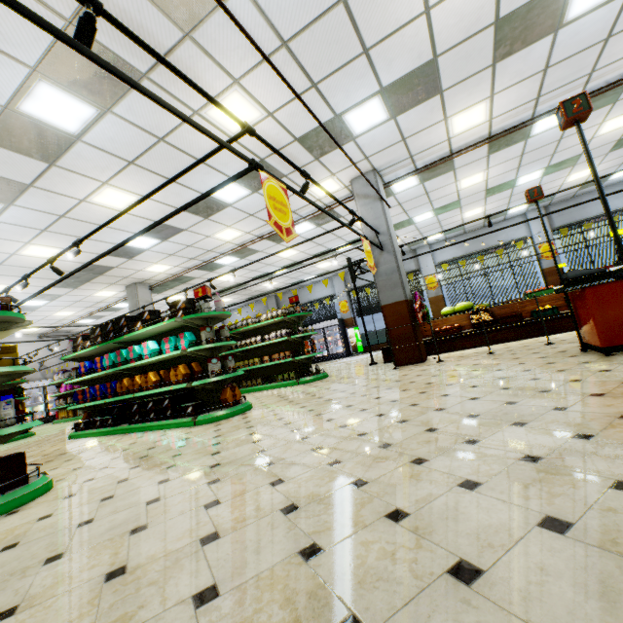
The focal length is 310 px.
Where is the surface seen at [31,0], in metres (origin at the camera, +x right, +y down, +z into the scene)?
(-2.92, -3.24, 3.25)

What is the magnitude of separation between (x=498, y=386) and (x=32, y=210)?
30.2 feet

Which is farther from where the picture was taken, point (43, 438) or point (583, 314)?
point (43, 438)

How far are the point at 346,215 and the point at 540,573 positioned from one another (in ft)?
33.9

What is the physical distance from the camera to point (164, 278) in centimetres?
1299

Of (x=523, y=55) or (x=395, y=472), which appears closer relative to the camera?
(x=395, y=472)

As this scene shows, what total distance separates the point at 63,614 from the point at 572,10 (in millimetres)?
8383

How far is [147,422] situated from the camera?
19.8ft

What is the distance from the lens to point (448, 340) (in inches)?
334

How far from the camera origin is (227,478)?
2.50 metres

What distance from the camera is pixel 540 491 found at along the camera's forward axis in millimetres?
1447

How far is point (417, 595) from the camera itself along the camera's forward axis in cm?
103

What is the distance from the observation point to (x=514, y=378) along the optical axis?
3818mm

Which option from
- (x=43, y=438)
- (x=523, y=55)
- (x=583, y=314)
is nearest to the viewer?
(x=583, y=314)

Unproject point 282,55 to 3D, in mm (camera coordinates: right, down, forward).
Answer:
(-409, -3640, 4438)

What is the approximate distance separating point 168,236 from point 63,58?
18.2 feet

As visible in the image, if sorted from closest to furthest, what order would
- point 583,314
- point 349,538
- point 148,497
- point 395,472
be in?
point 349,538 → point 395,472 → point 148,497 → point 583,314

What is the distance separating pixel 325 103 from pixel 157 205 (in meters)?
4.60

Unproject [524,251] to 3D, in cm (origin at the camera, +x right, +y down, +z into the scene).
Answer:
(956, -269, 1401)

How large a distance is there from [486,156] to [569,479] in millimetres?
9387

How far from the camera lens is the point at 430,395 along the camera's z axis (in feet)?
12.6

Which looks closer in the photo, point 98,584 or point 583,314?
point 98,584

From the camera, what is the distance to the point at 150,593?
1323 mm
